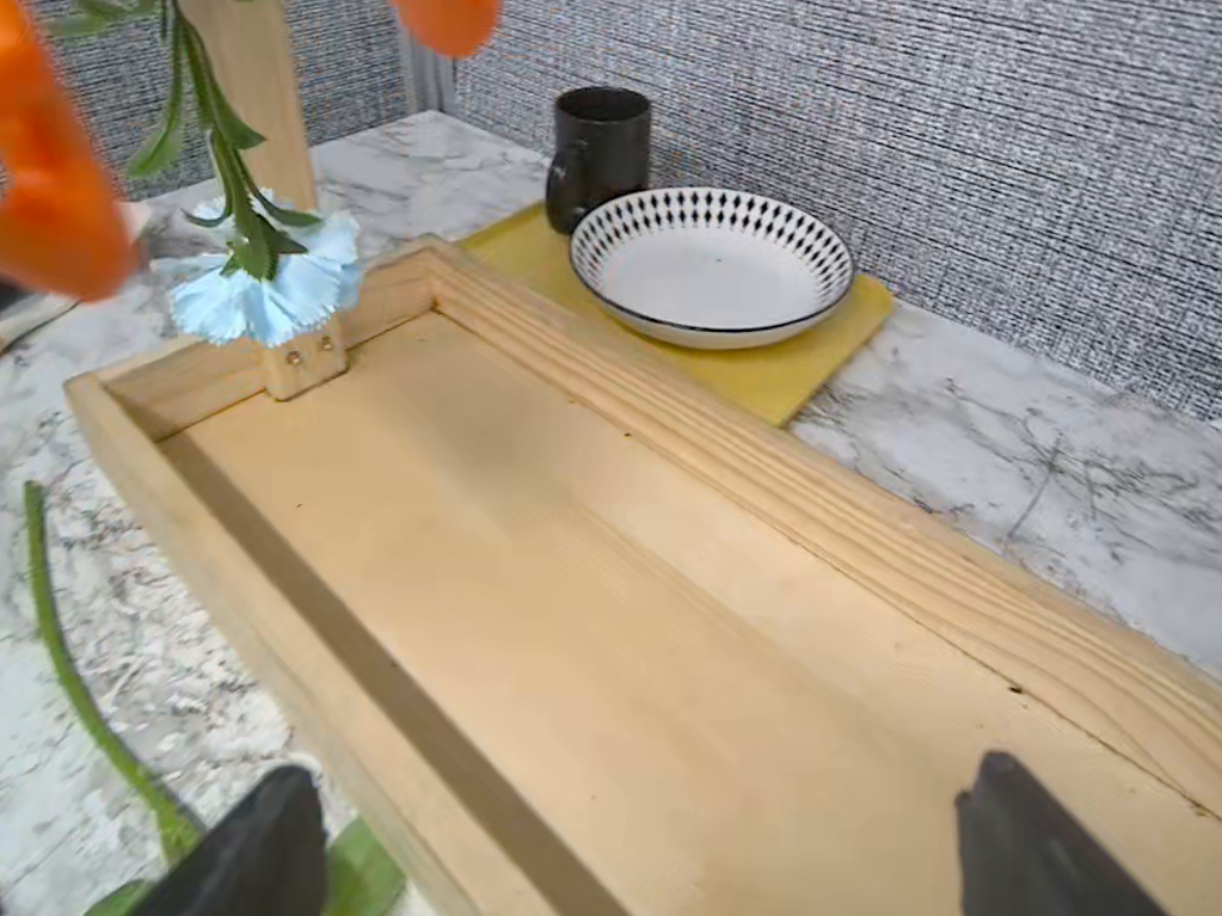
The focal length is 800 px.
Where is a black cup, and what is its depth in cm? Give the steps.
Location: (597, 167)
Opposite edges: (553, 159), (648, 162)
Apparent size = sqrt((648 - 553)^2 + (162 - 159)^2) = 95 px
Real size: about 7.9 cm
Distance from the camera = focal length * real size / apparent size = 800 * 7.9 / 95 = 66.5 cm
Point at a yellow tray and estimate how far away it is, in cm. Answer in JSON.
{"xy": [773, 376], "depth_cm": 53.3}
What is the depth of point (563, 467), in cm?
45.9
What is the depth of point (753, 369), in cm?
53.9
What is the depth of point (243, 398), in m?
0.49
